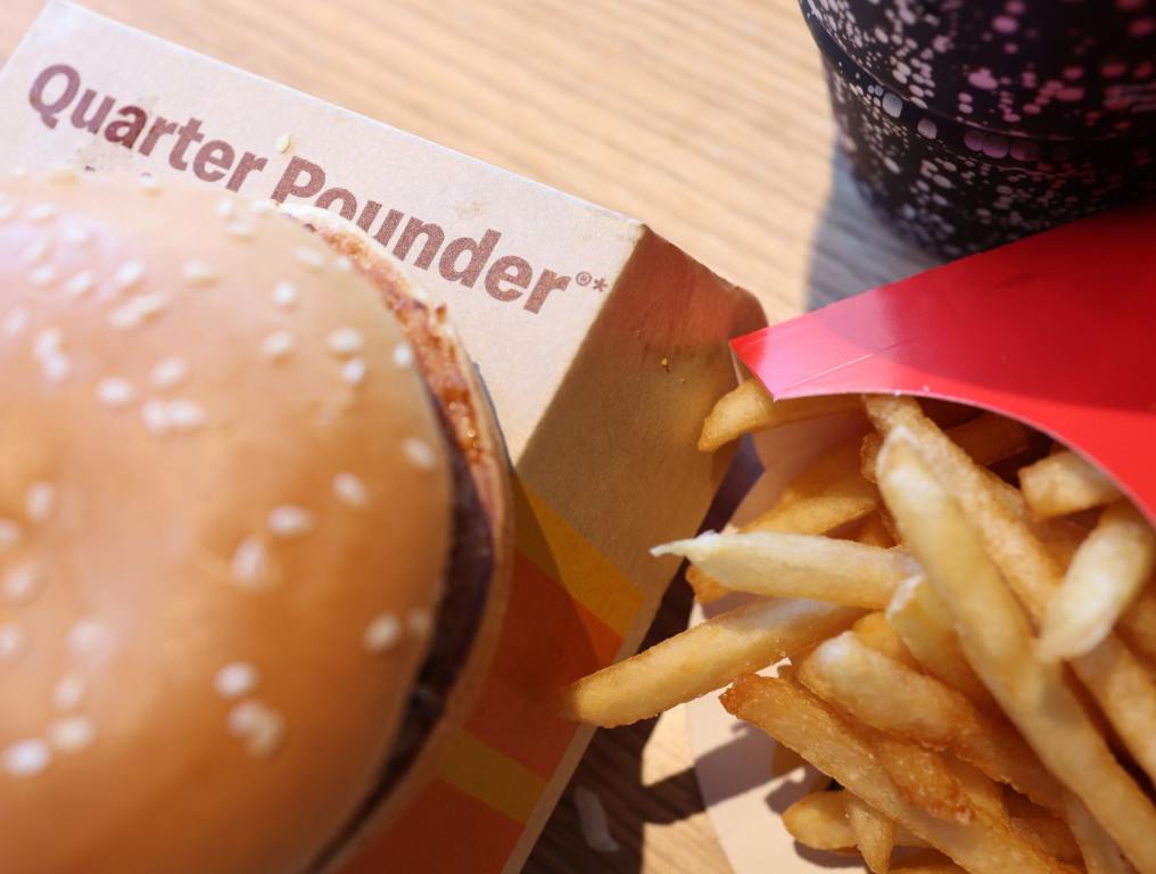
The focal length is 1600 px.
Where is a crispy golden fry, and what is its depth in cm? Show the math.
Position in the image: (703, 660)
Edge pixels: (564, 711), (856, 609)
Size in pixels = sqrt((856 - 564)**2 + (711 - 609)**2) = 309 px
True size ~ 5.0 cm
Distance = focal length * true size / size in pixels = 1600 * 5.0 / 309 = 25.9 cm
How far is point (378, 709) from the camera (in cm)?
21.9
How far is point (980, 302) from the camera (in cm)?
27.1
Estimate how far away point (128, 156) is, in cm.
29.7
